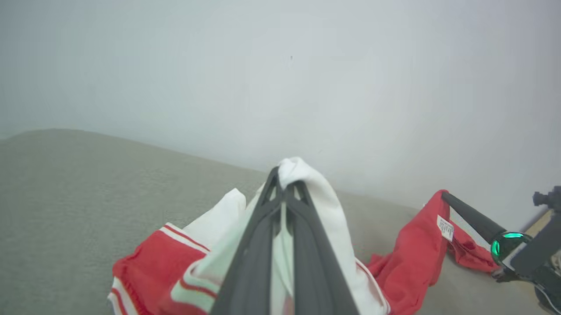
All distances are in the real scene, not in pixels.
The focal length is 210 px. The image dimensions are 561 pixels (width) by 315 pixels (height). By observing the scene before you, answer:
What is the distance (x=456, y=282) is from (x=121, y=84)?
824 mm

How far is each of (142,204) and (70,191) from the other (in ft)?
0.283

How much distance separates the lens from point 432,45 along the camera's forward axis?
549mm

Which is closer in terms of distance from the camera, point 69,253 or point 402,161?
point 69,253

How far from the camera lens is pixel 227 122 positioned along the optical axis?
1.848ft

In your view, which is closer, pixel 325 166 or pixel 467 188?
pixel 325 166

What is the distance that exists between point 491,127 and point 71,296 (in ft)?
3.625

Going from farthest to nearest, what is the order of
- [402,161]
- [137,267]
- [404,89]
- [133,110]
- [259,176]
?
[402,161] → [404,89] → [133,110] → [259,176] → [137,267]

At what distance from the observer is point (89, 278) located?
0.603 feet

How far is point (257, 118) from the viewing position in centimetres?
57.2

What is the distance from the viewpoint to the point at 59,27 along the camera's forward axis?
40.2 cm

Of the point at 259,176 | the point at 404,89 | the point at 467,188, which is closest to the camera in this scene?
the point at 259,176

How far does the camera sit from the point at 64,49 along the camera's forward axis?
16.58 inches

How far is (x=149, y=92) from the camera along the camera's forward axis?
49.6 centimetres

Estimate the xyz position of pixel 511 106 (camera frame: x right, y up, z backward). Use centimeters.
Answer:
(79.4, 21.3, -68.8)

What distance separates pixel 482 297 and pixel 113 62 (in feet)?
2.973

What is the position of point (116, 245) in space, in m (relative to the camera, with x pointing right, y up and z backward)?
(-0.178, -0.083, -0.218)

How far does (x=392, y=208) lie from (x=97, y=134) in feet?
2.285

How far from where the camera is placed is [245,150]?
0.610m

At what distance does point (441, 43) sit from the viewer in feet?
1.800

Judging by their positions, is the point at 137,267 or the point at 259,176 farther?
the point at 259,176

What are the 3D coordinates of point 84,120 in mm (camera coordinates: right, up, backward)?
(-489, 119, -496)

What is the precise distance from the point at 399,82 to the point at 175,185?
0.620 metres
